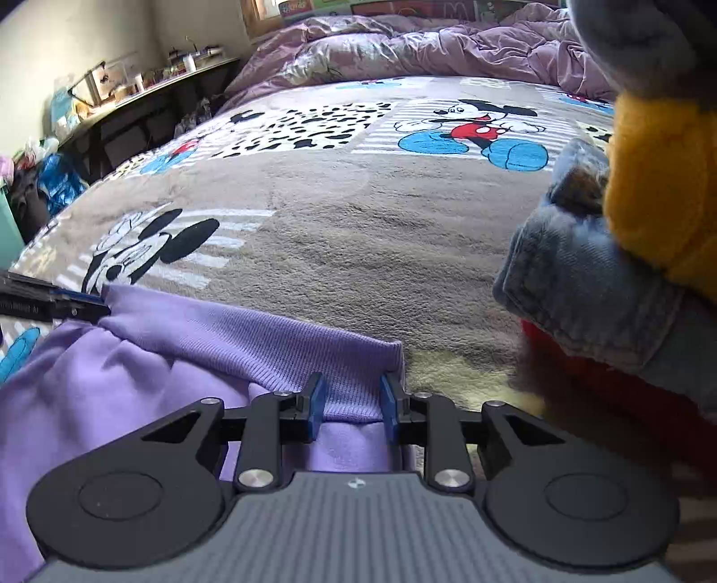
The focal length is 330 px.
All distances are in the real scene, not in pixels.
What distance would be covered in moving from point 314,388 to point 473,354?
84mm

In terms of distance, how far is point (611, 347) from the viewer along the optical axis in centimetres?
8.9

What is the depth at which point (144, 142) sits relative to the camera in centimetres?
153.1

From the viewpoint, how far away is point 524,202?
0.24 meters

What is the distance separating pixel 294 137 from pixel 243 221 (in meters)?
0.26

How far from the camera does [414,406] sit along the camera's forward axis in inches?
3.80

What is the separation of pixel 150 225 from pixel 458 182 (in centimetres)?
34.0

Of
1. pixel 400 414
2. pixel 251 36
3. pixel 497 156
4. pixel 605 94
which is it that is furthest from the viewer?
pixel 251 36

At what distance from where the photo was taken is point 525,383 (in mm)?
138

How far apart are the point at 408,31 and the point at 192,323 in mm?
1278

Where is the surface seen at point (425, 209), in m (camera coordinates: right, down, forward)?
(0.056, -0.072, 0.250)

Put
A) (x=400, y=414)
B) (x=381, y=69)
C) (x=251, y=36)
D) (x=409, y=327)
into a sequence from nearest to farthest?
(x=400, y=414)
(x=409, y=327)
(x=381, y=69)
(x=251, y=36)

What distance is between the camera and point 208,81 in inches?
57.37

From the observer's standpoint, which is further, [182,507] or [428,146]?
[428,146]

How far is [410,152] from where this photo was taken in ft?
1.15

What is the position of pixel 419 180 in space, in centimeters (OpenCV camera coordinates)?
(6.0, -11.1, 28.9)

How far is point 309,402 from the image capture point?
0.10 m

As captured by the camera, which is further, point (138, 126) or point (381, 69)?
point (138, 126)

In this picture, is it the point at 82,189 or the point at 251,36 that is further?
the point at 251,36

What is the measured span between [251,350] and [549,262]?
14.1cm

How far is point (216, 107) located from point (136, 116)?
613 millimetres

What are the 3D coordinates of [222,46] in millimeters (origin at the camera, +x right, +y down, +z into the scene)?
(-703, -1356, 1287)

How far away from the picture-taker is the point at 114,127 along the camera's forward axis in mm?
1303
